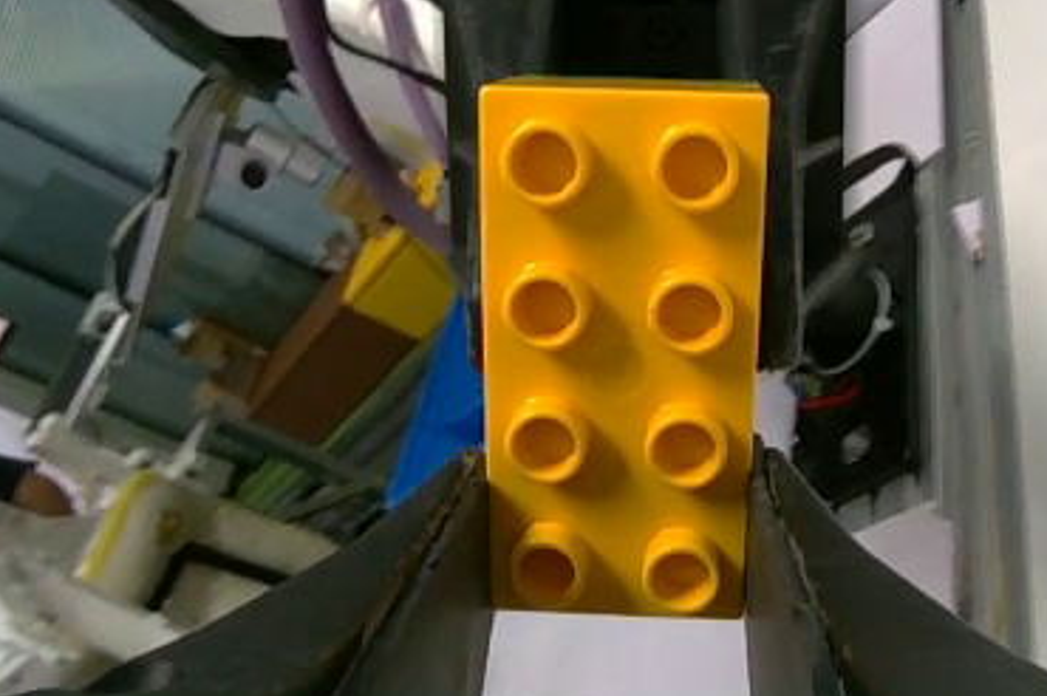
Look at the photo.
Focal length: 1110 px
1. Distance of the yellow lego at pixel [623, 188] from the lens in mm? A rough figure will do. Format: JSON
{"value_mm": 123}
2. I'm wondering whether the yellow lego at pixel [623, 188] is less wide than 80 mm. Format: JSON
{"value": true}
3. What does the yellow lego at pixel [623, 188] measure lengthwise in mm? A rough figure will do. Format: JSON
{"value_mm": 63}
